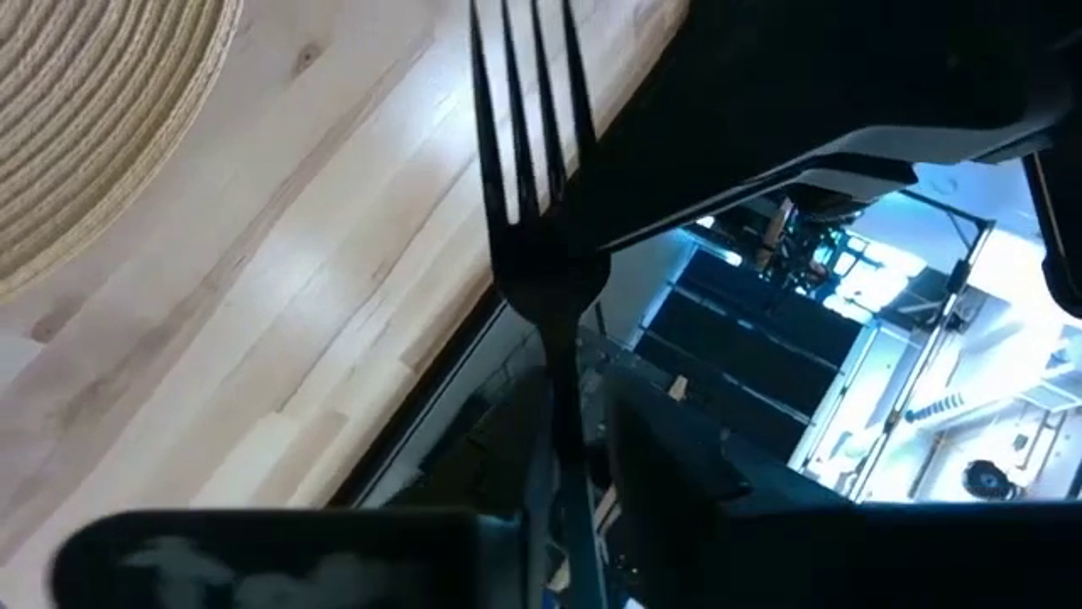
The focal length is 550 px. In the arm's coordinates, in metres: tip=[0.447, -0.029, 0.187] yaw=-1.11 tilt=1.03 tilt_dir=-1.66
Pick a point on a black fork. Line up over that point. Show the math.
Black fork: pixel (538, 254)
Spot straight below the gripper: (100, 112)
Gap right in the picture ≈ 0.014 m
Gap up in the picture ≈ 0.015 m, after correcting for the viewing angle (in raw pixels, the point is below the landing spot)
Picture right, in the arm's axes = (cos(yaw), sin(yaw)) = (cos(-1.11), sin(-1.11)) = (0.445, -0.896)
Picture up, in the arm's axes = (-sin(yaw), cos(yaw)) = (0.896, 0.445)
Move = gap right × picture right + gap up × picture up = 0.014 × (0.445, -0.896) + 0.015 × (0.896, 0.445) = (0.020, -0.006) m
Target = tip + move = (0.447, -0.029) + (0.020, -0.006) = (0.467, -0.035) m
Length of the move = √(0.020² + (-0.006)²) = 0.021 m
Lined up before moving (within 0.02 m)? 0.021 ≥ 0.02, so no
